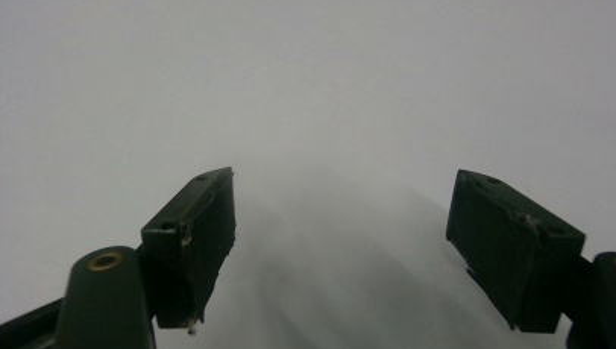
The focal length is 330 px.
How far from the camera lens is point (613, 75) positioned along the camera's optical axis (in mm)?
207

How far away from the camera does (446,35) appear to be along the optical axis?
232 millimetres

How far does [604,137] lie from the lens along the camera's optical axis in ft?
0.568

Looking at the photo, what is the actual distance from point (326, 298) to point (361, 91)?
0.397ft

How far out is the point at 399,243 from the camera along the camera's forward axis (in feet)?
0.445

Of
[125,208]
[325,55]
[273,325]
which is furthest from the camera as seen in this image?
[325,55]

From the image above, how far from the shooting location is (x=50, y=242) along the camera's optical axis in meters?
0.135

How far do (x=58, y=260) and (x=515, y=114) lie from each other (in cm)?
23.2

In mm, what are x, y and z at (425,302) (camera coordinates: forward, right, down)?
(121, 43, 47)

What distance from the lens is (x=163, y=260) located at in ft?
0.228

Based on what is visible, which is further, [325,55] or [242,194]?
[325,55]

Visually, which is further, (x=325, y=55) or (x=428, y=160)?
(x=325, y=55)

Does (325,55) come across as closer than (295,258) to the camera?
No

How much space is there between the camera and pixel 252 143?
0.168 meters

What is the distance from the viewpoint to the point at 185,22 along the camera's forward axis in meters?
0.235

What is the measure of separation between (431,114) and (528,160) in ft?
0.173

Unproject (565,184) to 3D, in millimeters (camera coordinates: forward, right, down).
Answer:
(154, 121, 5)

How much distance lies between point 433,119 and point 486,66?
68 mm

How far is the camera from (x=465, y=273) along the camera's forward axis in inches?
5.03

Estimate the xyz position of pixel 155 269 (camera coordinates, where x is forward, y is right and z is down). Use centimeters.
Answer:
(7.0, -3.3, 2.0)

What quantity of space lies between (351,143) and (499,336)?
0.332 ft

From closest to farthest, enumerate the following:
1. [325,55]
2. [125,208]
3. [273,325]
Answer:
[273,325] → [125,208] → [325,55]

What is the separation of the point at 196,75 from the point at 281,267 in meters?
0.132
